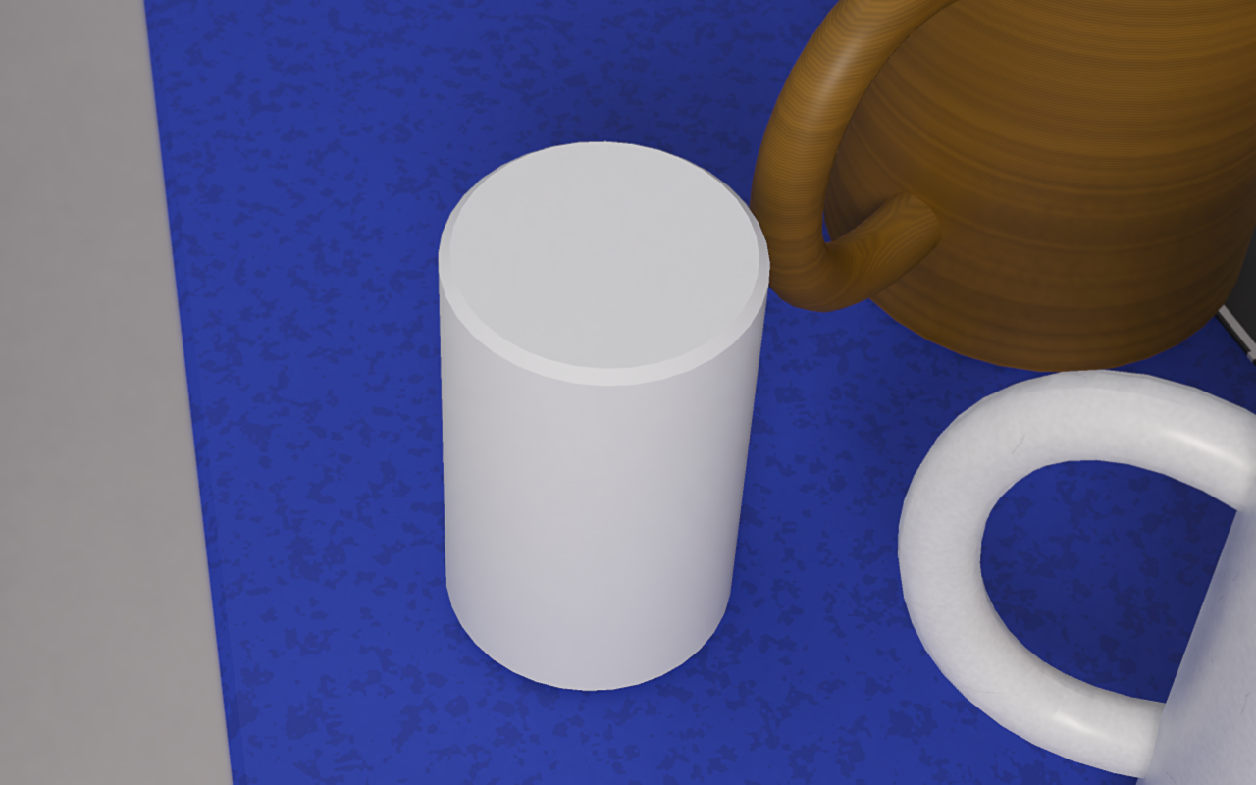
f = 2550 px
nearest pick (pixel (16, 219), the mug at (1018, 173)): The mug at (1018, 173)
pixel (1252, 239) range from camera: 41 cm
Euclidean the cylinder at (597, 408)–the mug at (1018, 173): 9 cm
true distance pixel (484, 381) to pixel (1252, 239): 16 cm
